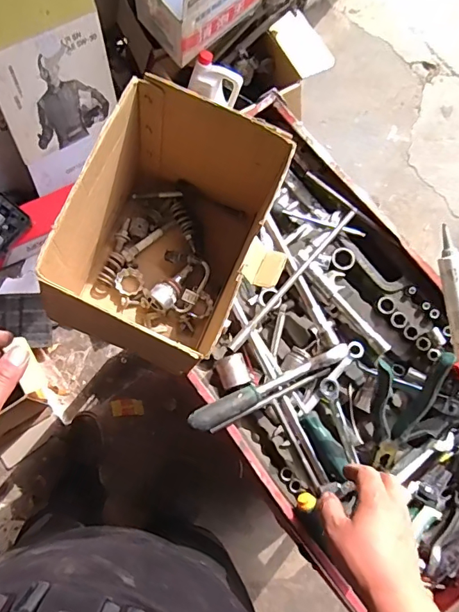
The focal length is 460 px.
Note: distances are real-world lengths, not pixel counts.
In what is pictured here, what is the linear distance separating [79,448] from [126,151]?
987 millimetres

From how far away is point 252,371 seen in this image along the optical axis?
2.192 ft

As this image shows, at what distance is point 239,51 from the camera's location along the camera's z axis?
4.724ft

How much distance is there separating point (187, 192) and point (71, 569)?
51.0 centimetres

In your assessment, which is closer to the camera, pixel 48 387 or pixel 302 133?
pixel 302 133

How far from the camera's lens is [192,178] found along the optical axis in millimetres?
644

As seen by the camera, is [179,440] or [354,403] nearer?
[354,403]

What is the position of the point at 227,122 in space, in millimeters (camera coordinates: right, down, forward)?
(-5, -205, 527)

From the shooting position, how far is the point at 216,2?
47.57 inches

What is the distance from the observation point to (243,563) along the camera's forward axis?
1.30 meters

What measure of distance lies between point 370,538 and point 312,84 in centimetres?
153.9

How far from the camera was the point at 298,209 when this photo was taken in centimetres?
73.4

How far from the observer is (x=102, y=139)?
1.561ft

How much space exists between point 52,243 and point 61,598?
30.4cm

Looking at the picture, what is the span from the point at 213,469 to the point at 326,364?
2.780 ft

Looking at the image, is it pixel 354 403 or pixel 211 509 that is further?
pixel 211 509

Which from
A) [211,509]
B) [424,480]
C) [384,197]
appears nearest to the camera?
[424,480]

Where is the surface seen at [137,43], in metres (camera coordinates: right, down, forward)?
(-0.306, -0.847, 1.496)

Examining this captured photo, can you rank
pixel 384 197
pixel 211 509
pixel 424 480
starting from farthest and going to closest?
pixel 384 197 > pixel 211 509 > pixel 424 480

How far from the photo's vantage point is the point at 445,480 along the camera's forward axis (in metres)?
0.67

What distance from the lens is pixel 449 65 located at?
173.0 cm

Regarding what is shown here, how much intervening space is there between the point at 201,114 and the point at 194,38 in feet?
2.93

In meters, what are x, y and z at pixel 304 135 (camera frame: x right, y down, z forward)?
(0.108, -0.255, 0.721)
